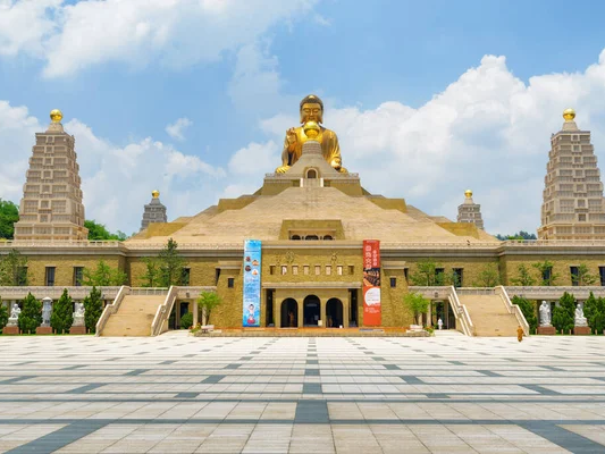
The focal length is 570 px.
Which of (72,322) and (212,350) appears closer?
(212,350)

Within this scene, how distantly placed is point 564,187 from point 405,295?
25114 mm

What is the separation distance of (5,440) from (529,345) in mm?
28036

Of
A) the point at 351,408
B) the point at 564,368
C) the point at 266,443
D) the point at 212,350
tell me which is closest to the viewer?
the point at 266,443

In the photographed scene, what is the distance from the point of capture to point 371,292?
45.9m

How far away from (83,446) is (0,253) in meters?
50.8

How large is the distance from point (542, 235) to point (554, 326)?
22.3 metres

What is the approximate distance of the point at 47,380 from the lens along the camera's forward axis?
16.4 meters

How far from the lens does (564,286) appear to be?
46.9 metres

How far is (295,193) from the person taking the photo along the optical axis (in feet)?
222

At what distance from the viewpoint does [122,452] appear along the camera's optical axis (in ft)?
26.6

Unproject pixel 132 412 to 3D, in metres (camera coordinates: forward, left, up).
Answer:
(11.27, 3.35, -3.65)

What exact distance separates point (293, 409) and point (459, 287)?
42056mm

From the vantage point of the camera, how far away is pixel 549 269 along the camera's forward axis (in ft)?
171

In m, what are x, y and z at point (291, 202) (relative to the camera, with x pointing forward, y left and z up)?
(65.41, 1.30, 2.80)

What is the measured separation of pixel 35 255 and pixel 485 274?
4153 cm

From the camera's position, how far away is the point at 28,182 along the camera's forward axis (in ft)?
199

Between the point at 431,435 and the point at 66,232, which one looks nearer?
the point at 431,435

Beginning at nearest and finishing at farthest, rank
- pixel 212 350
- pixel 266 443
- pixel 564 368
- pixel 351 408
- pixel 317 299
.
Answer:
pixel 266 443 < pixel 351 408 < pixel 564 368 < pixel 212 350 < pixel 317 299

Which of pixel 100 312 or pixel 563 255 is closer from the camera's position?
pixel 100 312

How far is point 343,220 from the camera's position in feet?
200

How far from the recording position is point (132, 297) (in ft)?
152

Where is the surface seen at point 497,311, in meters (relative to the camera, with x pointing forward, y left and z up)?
(44.12, -15.21, -6.59)
